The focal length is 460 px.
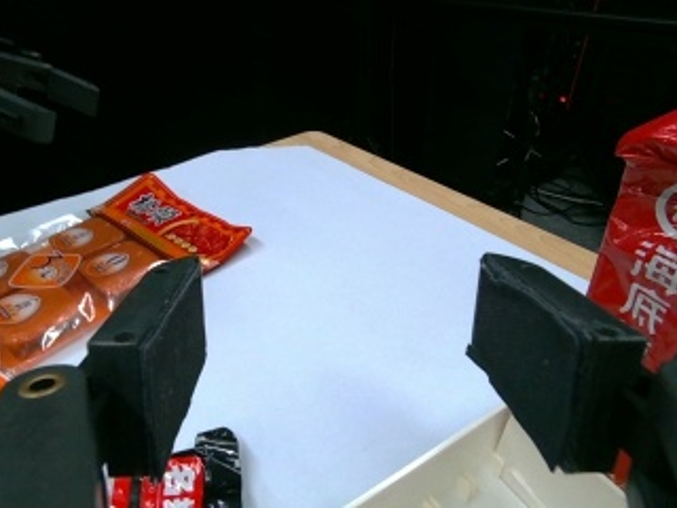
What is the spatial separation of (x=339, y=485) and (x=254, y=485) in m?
0.05

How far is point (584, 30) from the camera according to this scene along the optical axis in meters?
1.00

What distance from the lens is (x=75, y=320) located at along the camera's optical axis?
1.124 feet

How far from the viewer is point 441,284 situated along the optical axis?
405 millimetres

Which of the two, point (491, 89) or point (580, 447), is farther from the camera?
point (491, 89)

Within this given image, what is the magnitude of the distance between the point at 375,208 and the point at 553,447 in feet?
1.45

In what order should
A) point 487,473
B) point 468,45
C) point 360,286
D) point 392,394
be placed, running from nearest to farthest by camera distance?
1. point 487,473
2. point 392,394
3. point 360,286
4. point 468,45

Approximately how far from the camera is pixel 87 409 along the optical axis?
57 millimetres

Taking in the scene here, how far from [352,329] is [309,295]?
2.08 inches

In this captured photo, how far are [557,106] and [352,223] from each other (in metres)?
1.74

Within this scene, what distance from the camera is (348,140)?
1.68 m

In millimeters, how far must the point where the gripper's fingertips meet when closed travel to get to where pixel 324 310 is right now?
268

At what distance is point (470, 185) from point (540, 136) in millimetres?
426

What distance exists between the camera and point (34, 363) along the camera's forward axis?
0.32 meters

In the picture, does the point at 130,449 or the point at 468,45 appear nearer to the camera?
the point at 130,449

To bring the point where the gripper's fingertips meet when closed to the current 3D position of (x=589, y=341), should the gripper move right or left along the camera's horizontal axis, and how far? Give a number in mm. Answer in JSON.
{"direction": "right", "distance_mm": 37}

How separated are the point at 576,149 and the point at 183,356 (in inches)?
86.99

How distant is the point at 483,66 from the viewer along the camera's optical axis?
1498 millimetres

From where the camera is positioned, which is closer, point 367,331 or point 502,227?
point 367,331

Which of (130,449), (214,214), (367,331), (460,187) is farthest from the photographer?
(460,187)

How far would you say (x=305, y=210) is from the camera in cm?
50.5

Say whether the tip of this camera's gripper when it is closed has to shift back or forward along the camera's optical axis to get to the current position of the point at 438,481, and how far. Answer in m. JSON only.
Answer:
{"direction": "forward", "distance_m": 0.118}

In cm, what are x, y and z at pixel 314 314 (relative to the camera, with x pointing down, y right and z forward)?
(4.9, -2.0, 37.3)

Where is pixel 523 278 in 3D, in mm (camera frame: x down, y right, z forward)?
(5, 34, 89)

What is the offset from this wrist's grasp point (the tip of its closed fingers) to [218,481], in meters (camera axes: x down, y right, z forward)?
(0.118, -0.065, 0.133)

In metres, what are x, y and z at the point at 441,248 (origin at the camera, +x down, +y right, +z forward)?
(-0.005, 0.097, 0.450)

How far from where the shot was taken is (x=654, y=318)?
193 millimetres
